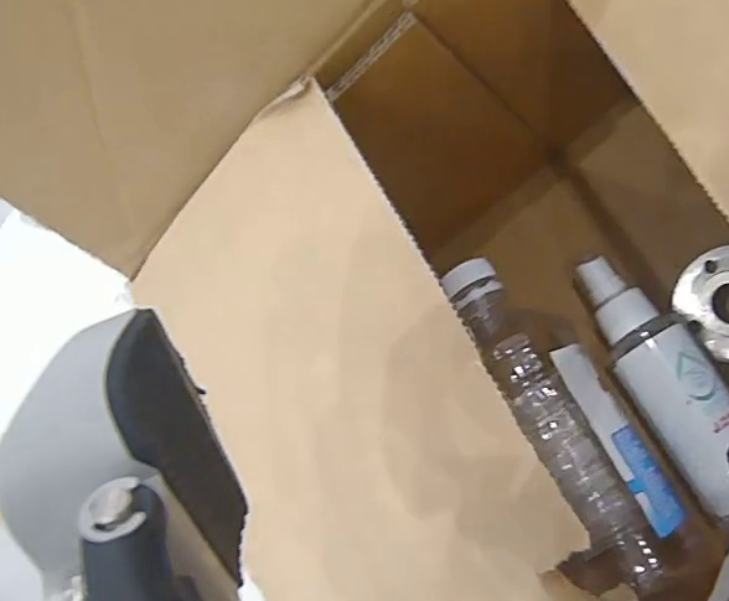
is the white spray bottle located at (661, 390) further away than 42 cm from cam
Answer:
nope
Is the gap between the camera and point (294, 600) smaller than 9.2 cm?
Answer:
nope
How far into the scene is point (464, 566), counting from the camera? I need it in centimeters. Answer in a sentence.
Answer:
Point (464, 566) is at a depth of 15.5 cm.
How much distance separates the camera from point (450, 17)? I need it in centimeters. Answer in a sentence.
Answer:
Seen from the camera, point (450, 17) lies at a depth of 19.9 cm.
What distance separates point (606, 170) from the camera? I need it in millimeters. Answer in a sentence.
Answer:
Point (606, 170) lies at roughly 297 mm from the camera.
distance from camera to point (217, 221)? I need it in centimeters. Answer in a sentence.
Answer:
Relative to the camera, point (217, 221) sits at a depth of 21.9 cm.
